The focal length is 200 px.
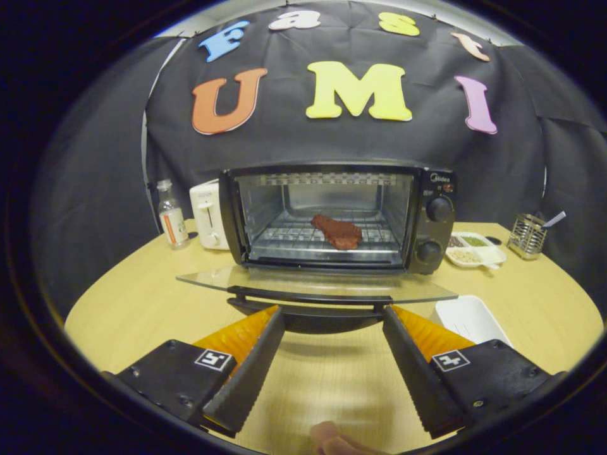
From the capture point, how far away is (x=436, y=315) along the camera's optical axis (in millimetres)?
167

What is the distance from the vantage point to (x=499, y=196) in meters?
0.514

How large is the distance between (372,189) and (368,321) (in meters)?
0.417

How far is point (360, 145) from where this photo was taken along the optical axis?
0.580 m

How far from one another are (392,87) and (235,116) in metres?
0.558

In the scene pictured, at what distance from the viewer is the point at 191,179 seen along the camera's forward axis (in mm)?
690

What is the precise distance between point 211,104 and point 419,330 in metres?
0.892

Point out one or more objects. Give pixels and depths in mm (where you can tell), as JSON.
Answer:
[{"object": "small bottle", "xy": [171, 221], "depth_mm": 432}, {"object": "white tray", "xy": [470, 319], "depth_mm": 159}, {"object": "white toaster", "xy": [207, 215], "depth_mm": 402}, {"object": "toaster oven", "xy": [337, 215]}, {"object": "wire utensil holder", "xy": [526, 236]}, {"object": "divided snack dish", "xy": [474, 248], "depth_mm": 327}]

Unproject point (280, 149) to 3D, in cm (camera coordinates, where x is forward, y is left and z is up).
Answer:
(62.3, 8.4, 29.2)

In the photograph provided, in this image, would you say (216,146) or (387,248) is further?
(216,146)

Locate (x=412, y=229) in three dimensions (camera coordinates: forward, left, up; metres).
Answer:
(0.256, -0.151, -0.003)

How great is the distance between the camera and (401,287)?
275 millimetres

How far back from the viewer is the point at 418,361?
2.43 inches

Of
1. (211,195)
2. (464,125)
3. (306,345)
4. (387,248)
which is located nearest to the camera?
(306,345)

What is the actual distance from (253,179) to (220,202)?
2.65 inches

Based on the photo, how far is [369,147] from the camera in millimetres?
576

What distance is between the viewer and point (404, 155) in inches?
22.03

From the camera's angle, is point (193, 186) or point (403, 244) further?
point (193, 186)
